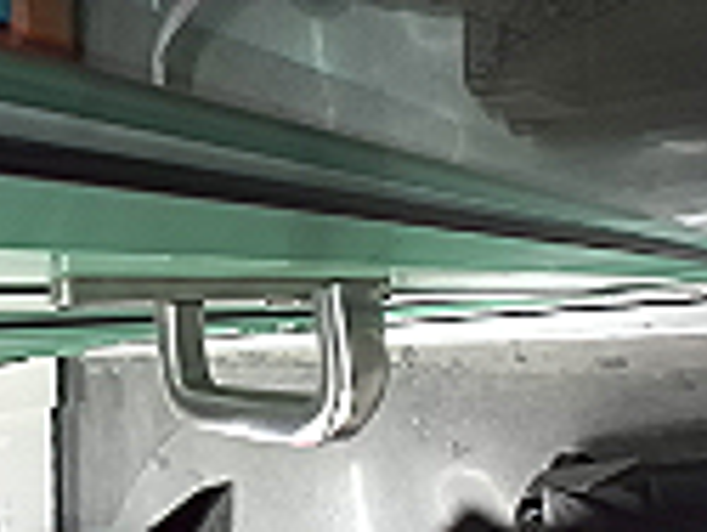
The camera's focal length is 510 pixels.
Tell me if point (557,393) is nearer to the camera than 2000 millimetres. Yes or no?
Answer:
Yes
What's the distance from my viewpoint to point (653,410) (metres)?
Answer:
Estimated at 1.036 metres.
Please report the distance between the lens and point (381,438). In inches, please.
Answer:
62.1 inches from the camera.
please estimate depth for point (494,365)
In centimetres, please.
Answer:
Depth: 130.1 centimetres.
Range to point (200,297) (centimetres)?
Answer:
Approximately 24.4 centimetres.
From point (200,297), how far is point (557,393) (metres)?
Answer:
1.111 metres
